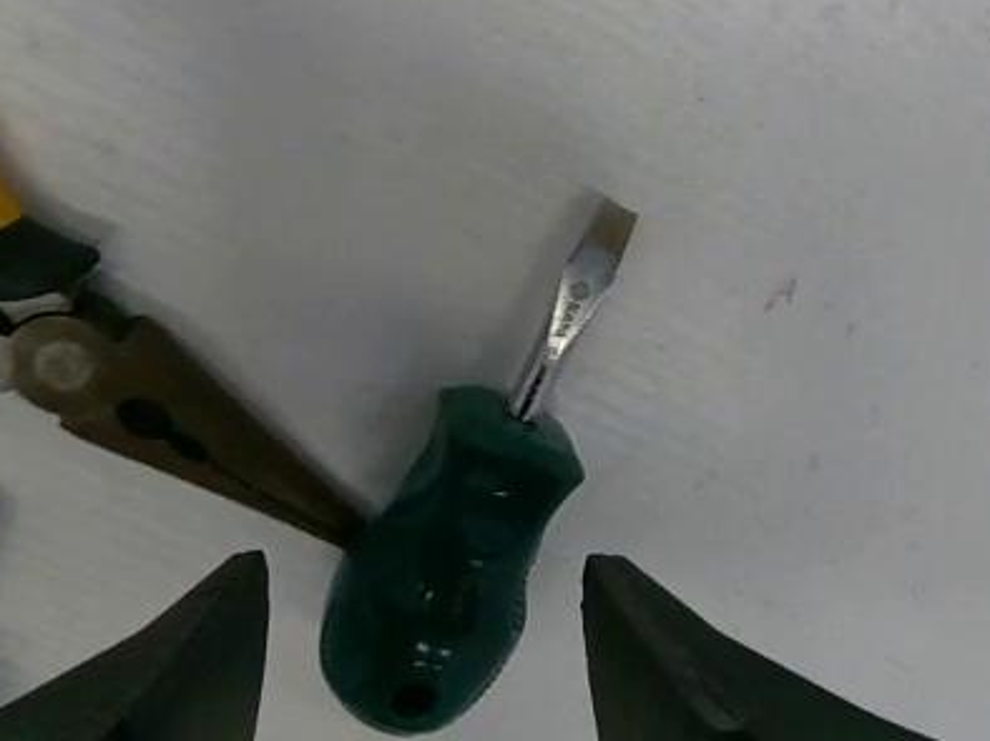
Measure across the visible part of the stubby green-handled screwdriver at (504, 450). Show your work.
Physical span ≈ 9.2 cm
Endpoints: (369, 721), (624, 211)
Span in pixels = √((624 − 369)² + (721 − 211)²) = 570 px
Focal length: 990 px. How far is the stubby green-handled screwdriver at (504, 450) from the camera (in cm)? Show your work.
Distance from the camera = focal length × physical span ÷ span in pixels = 990 × 9.2 ÷ 570 = 16.0 cm
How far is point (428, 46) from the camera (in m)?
0.142
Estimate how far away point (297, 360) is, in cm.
16.6
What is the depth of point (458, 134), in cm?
14.8
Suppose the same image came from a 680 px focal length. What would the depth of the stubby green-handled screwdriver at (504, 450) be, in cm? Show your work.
Distance from the camera = focal length × physical span ÷ span in pixels = 680 × 9.2 ÷ 570 = 11.0 cm
